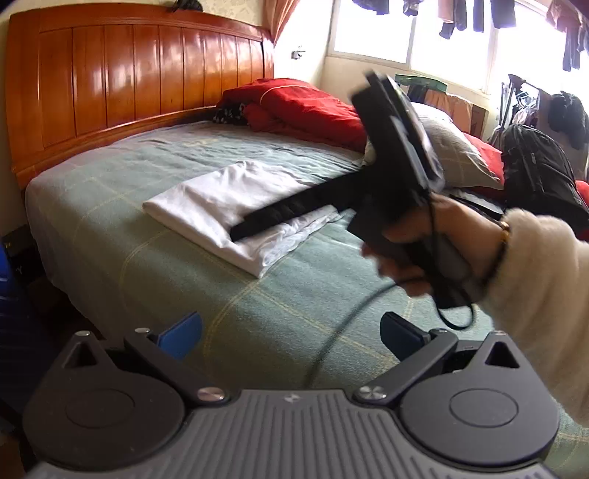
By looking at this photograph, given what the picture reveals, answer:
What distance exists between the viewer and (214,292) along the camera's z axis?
0.282 meters

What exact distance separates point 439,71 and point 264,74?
1803 mm

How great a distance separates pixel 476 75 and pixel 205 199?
2831 mm

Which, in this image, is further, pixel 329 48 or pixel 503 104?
pixel 329 48

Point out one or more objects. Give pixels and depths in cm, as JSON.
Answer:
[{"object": "green bedspread", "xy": [154, 258], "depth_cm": 31.0}]

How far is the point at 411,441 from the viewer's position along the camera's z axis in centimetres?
4.5

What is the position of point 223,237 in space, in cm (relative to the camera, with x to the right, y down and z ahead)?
(-8.4, -1.4, 33.3)

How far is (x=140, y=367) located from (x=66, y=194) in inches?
21.45

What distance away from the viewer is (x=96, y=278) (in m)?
0.335

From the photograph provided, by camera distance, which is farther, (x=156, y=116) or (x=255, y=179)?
(x=156, y=116)

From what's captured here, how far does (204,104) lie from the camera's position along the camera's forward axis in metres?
1.096

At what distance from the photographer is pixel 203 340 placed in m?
0.259

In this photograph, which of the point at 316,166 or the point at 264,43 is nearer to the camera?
the point at 316,166

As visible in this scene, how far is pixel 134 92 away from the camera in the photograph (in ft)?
2.466

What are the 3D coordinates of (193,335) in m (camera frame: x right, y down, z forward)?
(-0.046, 0.040, 0.118)

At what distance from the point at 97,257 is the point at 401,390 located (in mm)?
407

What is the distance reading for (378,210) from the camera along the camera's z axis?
0.195 m

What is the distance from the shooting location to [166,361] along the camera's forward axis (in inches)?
2.81
